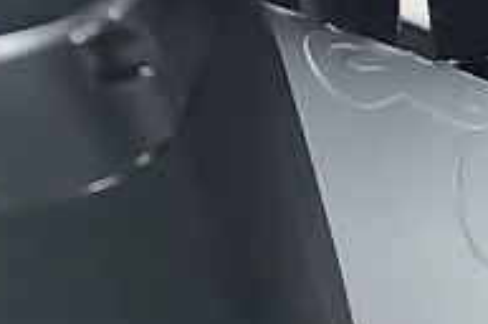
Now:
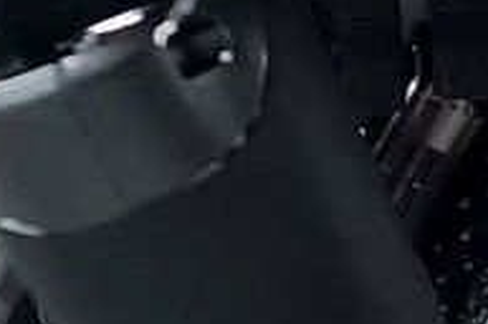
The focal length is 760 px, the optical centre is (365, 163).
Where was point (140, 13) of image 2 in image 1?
moved
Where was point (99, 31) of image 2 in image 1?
moved
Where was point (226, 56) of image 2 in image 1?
moved
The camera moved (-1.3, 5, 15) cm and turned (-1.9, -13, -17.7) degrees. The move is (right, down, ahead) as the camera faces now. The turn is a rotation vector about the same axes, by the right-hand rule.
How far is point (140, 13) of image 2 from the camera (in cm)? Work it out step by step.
In image 1: it moved, so can't triangulate
Depth by eye ≈ 6.3 cm
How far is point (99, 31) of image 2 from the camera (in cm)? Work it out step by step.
In image 1: it moved, so can't triangulate
Depth by eye ≈ 6.2 cm
